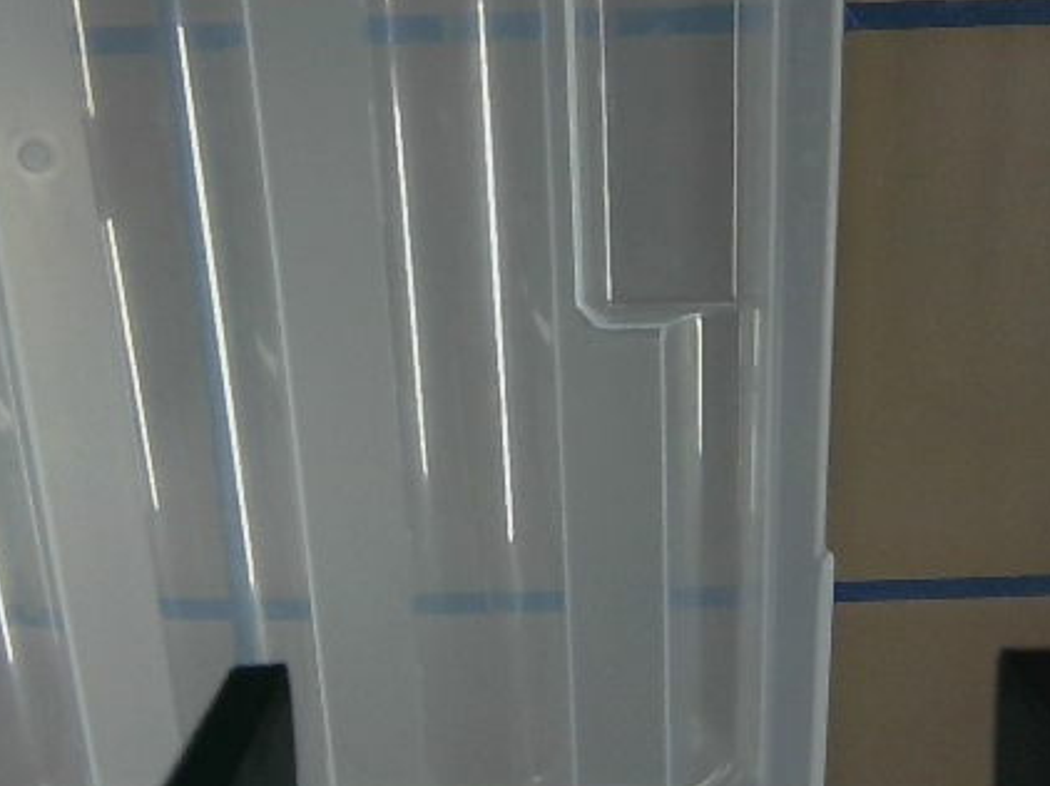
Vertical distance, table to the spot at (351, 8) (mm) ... 0
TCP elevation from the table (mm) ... 291
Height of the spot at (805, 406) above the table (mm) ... 191
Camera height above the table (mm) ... 426
